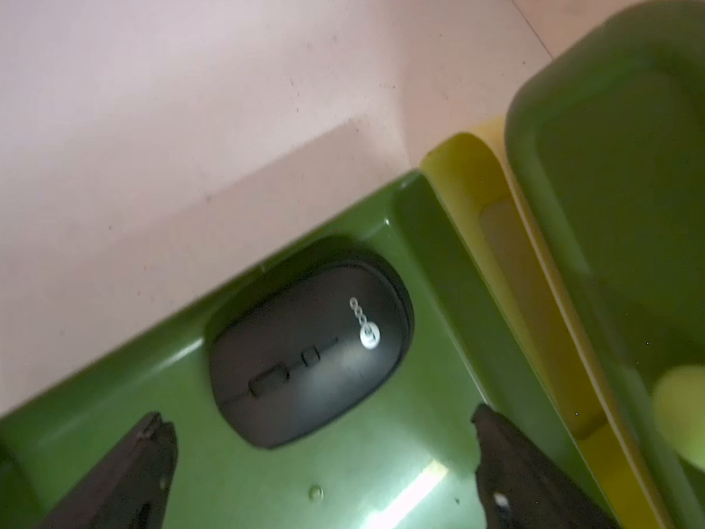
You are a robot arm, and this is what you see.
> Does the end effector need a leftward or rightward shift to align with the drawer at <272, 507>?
left
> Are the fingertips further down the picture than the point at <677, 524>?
no
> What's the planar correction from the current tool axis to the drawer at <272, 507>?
2.1cm left, 10.2cm down
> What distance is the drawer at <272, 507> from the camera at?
approximately 17.6cm
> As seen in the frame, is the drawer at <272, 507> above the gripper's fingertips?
no
